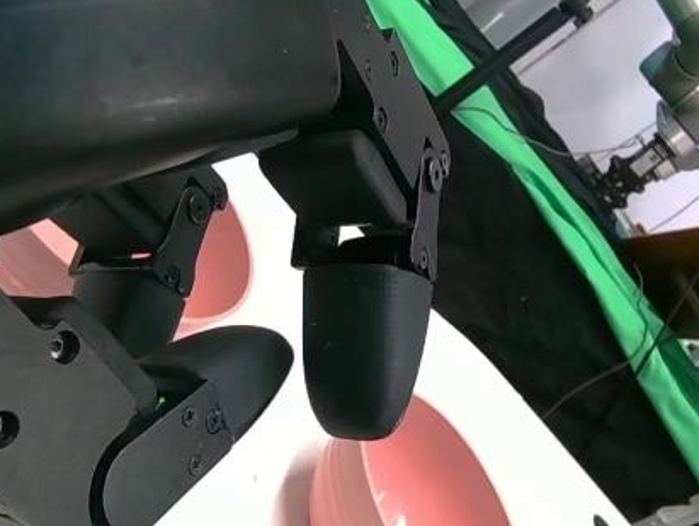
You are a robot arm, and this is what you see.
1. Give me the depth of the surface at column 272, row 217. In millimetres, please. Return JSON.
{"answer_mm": 483}
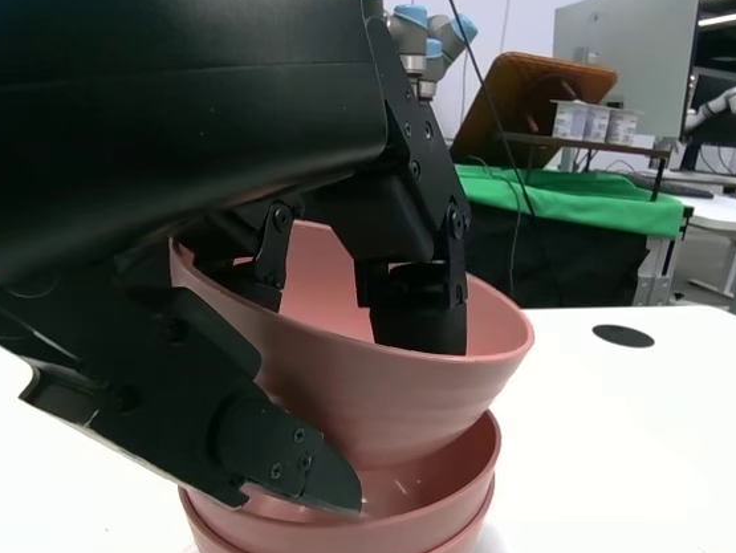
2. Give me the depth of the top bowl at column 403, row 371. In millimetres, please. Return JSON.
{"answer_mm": 126}
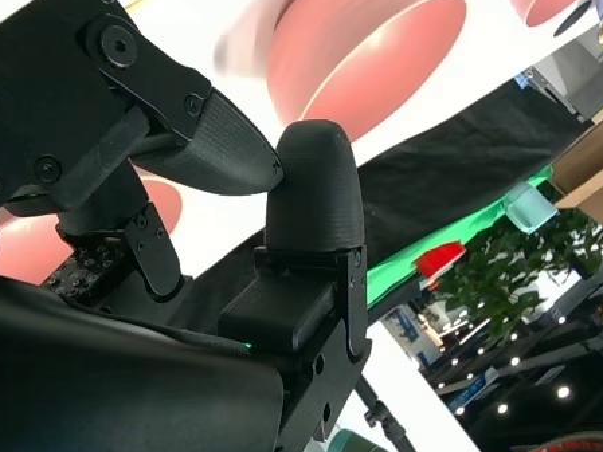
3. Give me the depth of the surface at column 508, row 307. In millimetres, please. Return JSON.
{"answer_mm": 3681}
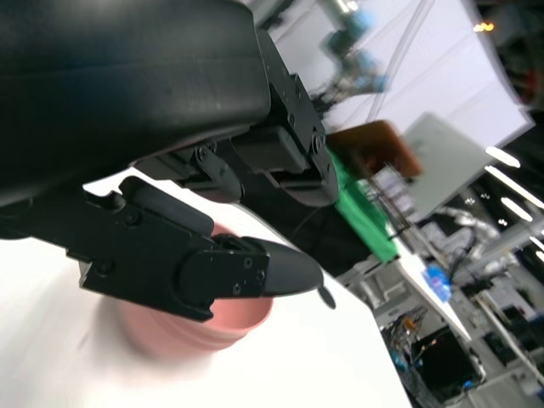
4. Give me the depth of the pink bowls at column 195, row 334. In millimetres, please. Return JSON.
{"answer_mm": 249}
